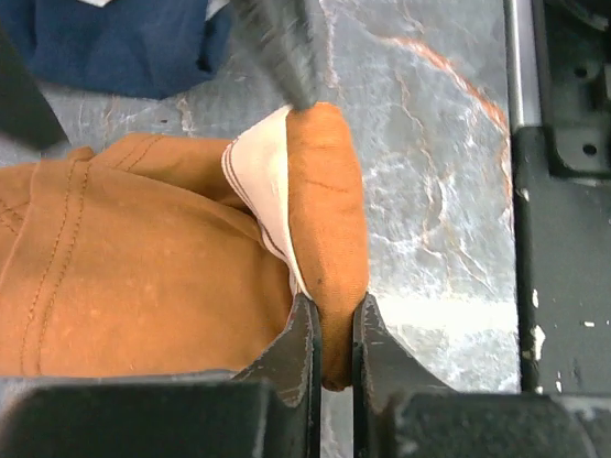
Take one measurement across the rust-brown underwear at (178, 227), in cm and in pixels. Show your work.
Actual size ≈ 9.2 cm
Opposite edges: (178, 138), (178, 372)
Size in pixels = 372 - 138 = 234 px
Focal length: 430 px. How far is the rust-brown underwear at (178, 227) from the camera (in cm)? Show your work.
Depth = focal length × actual size / size in pixels = 430 × 9.2 / 234 = 16.9 cm
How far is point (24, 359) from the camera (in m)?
0.14
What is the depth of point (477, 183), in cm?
19.1
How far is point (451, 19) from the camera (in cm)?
21.6
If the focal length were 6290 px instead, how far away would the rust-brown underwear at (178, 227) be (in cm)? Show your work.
Depth = focal length × actual size / size in pixels = 6290 × 9.2 / 234 = 247.3 cm
